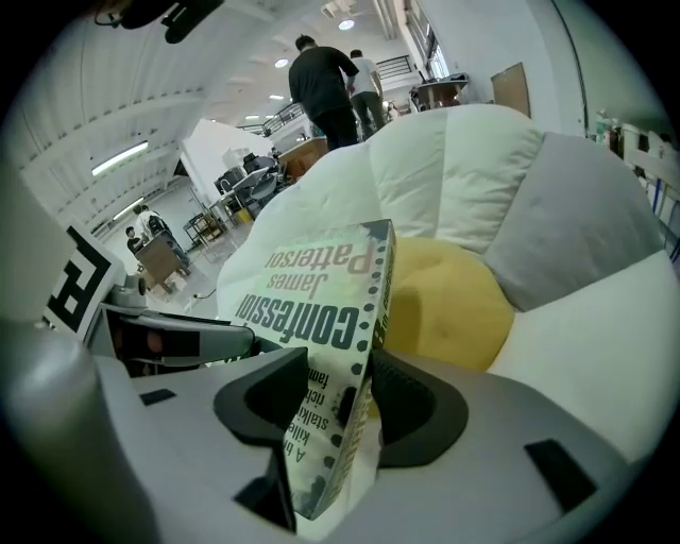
Q1. Less than 0.1 m from the camera: is that where the spot at pixel (413, 151) is? Yes or no?
A1. No

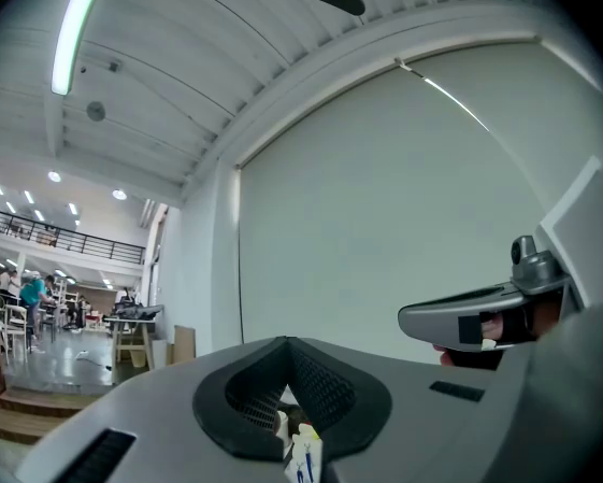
Q2. Less than 0.8 m from the camera: is that where the spot at pixel (212, 180) is? Yes or no?
A2. No

